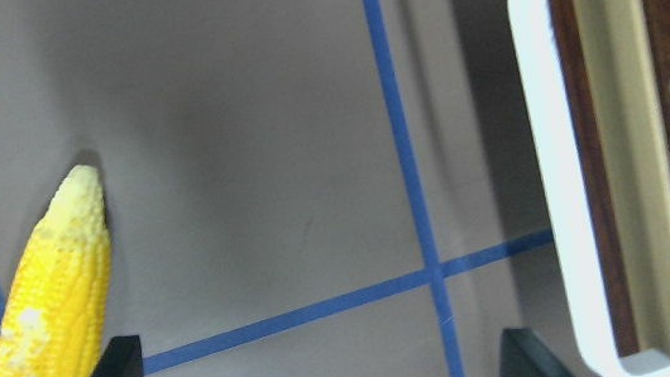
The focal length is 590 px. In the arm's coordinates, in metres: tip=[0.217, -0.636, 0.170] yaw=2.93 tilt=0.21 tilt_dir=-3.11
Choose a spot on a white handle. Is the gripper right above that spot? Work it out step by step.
White handle: at (640, 372)
Going straight down, the gripper lands at: (234, 220)
Error right in the picture ≈ 0.130 m
Error up in the picture ≈ -0.037 m
Picture right, in the arm's axes = (cos(yaw), sin(yaw)) = (cos(2.93), sin(2.93)) = (-0.978, 0.210)
Picture up, in the arm's axes = (-sin(yaw), cos(yaw)) = (-0.210, -0.978)
Move = error right × picture right + error up × picture up = 0.130 × (-0.978, 0.210) + (-0.037) × (-0.210, -0.978) = (-0.119, 0.063) m
Target = tip + move = (0.217, -0.636) + (-0.119, 0.063) = (0.098, -0.573) m
Length of the move = √((-0.119)² + 0.063²) = 0.135 m
Lined up (within 0.02 m)? 0.135 ≥ 0.02, so no
